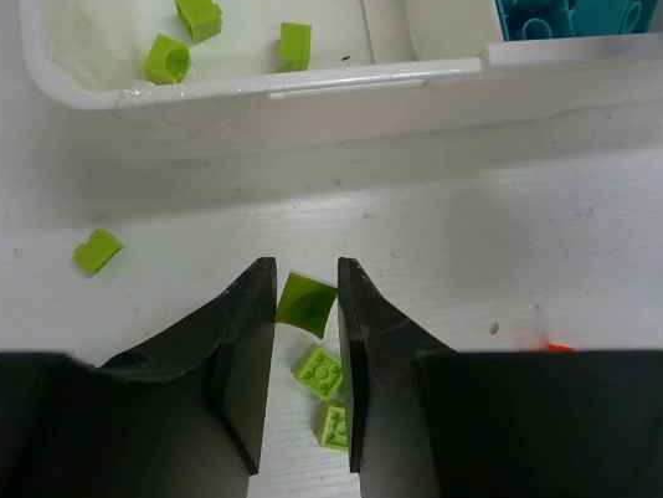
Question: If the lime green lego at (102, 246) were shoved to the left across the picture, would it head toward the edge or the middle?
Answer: the edge

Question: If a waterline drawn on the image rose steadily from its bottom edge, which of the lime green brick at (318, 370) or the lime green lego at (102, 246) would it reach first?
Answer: the lime green brick

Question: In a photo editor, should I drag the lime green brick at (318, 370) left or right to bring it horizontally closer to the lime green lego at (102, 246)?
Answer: left

